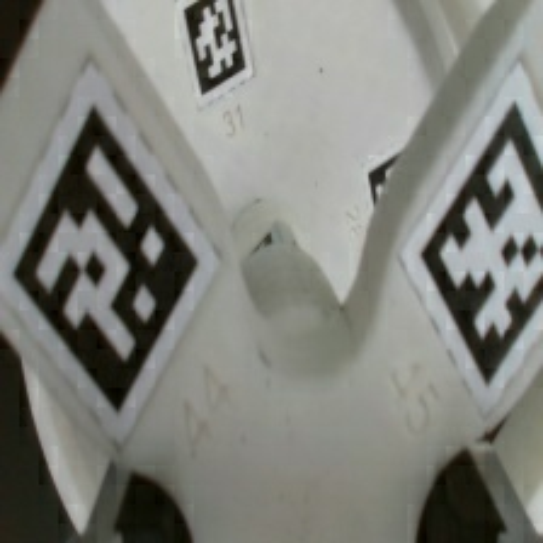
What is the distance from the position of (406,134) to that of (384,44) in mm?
25

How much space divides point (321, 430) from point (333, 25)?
0.412 feet

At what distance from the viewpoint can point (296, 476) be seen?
6.3 cm

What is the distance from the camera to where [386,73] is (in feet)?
0.552

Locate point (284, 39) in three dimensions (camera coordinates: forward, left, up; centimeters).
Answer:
(16.2, -0.4, 5.4)

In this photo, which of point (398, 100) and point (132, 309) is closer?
point (132, 309)

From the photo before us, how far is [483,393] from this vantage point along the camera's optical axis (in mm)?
61

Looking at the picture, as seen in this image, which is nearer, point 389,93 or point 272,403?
point 272,403

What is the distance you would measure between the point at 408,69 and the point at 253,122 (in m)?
0.069

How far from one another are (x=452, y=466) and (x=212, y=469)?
4.0 centimetres

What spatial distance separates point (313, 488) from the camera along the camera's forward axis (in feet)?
0.209

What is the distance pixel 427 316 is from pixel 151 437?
1.73 inches

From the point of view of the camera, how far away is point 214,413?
0.060 m

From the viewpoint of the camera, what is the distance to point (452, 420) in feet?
0.203

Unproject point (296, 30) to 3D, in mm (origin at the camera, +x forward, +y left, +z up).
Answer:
(162, -9, 56)

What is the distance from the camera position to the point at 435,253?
0.056m

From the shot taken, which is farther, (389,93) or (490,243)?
(389,93)

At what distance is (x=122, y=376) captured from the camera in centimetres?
5.7

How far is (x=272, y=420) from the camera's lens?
0.201 ft

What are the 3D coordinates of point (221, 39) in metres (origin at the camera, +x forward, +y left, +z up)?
(0.160, 0.022, 0.053)
